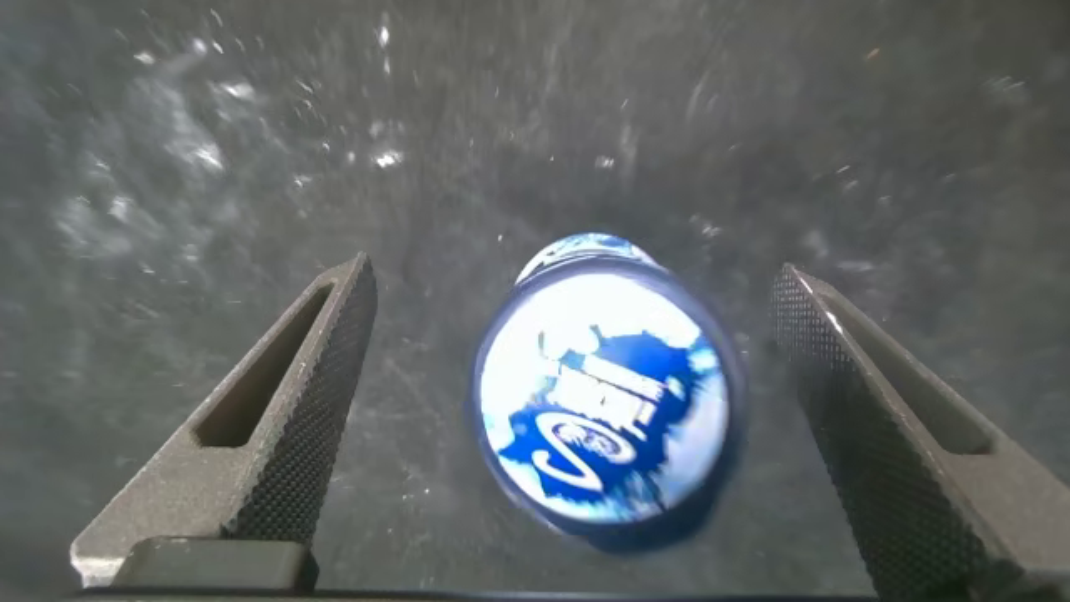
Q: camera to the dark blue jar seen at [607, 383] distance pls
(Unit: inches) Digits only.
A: 3.5
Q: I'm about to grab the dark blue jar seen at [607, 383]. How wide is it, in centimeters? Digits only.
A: 4.5
